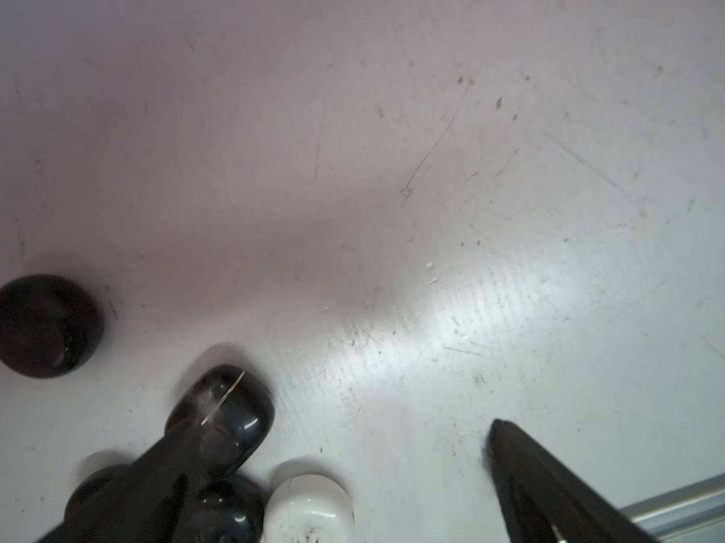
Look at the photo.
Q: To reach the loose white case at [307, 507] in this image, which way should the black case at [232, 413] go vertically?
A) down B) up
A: A
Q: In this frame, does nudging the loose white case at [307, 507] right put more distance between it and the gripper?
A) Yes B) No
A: B
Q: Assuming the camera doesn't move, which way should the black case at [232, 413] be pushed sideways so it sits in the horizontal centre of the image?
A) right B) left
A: A
